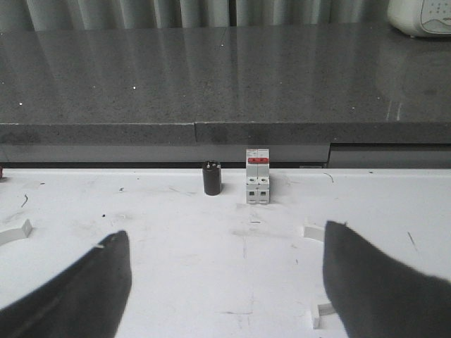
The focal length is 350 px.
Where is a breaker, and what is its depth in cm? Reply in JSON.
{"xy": [257, 158], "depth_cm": 52.0}
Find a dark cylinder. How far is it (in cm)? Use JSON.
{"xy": [210, 167], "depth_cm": 54.5}
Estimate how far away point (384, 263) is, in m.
0.09
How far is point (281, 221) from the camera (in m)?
0.51
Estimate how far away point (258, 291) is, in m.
0.42
